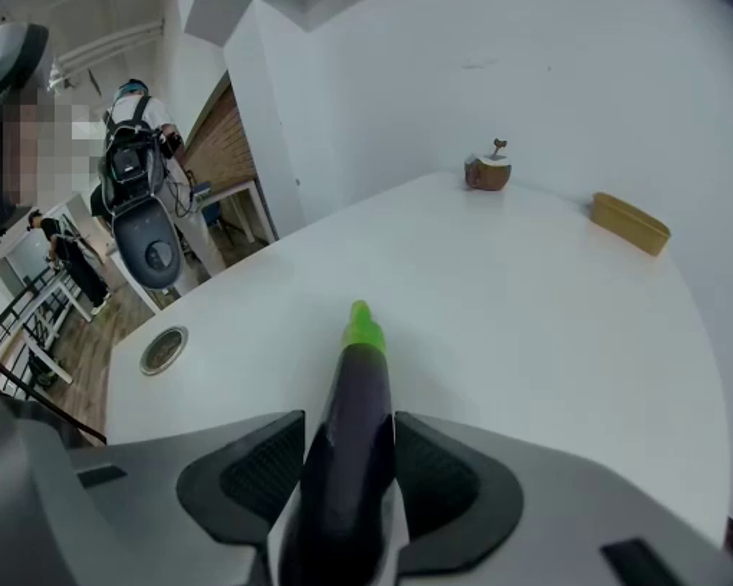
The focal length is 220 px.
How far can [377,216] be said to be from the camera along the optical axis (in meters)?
0.369

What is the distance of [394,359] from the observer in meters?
0.158

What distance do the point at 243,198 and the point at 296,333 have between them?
2677 millimetres

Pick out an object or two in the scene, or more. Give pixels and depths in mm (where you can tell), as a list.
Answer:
- round grommet (161,348): 177 mm
- white table (533,315): 176 mm
- tan tray (628,223)
- eggplant (355,394): 107 mm

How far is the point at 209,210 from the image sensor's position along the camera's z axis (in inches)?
91.04

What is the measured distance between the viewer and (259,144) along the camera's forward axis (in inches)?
35.42

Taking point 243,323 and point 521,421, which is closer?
point 521,421

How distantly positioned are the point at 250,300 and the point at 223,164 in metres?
2.871

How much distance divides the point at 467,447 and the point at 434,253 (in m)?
0.230

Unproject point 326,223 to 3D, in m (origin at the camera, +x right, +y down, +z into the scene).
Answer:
(-0.068, -0.123, 0.368)

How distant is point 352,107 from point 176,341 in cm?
91.1

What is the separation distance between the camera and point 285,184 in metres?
0.931

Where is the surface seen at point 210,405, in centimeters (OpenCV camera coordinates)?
(-12.3, 8.9, 13.3)

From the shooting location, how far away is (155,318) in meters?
0.221

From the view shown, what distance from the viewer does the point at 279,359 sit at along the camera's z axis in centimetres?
16.5

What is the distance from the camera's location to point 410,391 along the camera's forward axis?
13.8 centimetres

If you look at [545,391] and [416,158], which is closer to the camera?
[545,391]

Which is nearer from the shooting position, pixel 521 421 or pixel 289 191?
pixel 521 421
